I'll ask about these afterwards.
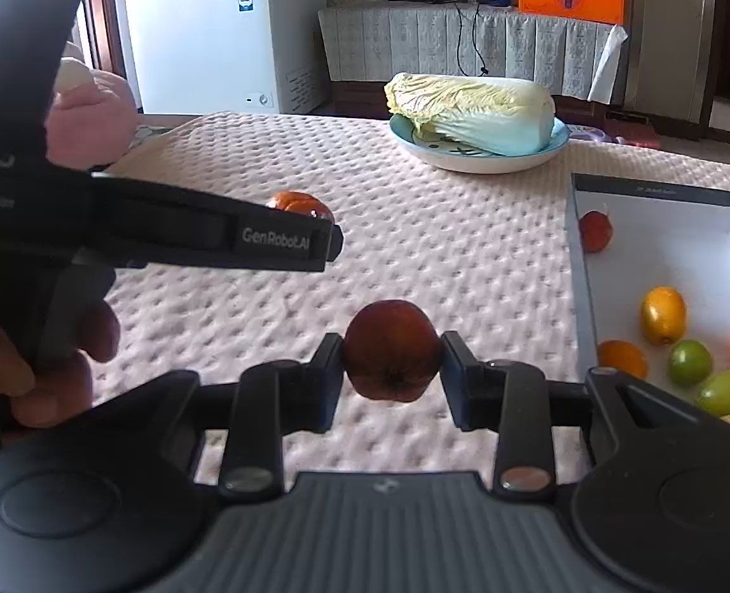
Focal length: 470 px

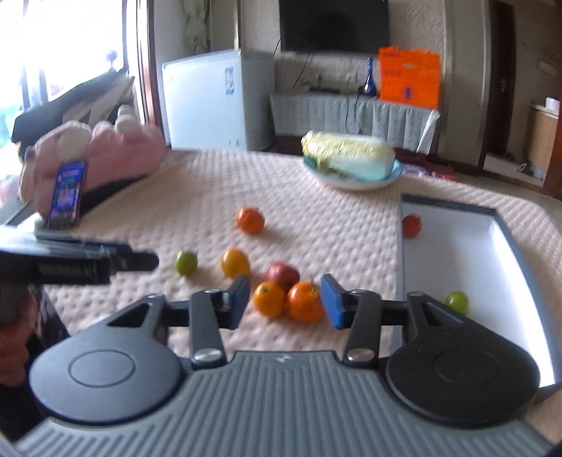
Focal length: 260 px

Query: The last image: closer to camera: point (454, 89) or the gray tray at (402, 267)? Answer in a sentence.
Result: Of the gray tray at (402, 267) and point (454, 89), the one nearer the lens is the gray tray at (402, 267).
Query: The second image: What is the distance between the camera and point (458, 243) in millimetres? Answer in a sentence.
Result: Point (458, 243) has a depth from the camera of 315 mm.
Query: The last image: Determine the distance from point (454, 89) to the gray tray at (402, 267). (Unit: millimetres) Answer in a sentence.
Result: The segment joining point (454, 89) and the gray tray at (402, 267) has a length of 2073 mm.
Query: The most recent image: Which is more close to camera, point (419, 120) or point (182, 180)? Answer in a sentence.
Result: Between point (419, 120) and point (182, 180), the one more in the foreground is point (182, 180).
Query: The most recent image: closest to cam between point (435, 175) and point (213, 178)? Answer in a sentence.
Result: Between point (435, 175) and point (213, 178), the lens is nearest to point (213, 178).
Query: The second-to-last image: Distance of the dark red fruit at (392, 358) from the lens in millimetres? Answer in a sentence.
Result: The dark red fruit at (392, 358) appears at a camera distance of 122 mm.
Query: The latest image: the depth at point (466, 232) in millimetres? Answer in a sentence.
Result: The distance from the camera to point (466, 232) is 334 mm.
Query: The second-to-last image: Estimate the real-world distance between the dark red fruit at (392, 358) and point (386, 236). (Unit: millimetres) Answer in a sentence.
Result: The dark red fruit at (392, 358) and point (386, 236) are 268 mm apart.
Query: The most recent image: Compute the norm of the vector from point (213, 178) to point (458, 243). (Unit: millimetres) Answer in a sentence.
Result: The real-world distance between point (213, 178) and point (458, 243) is approximately 474 mm.
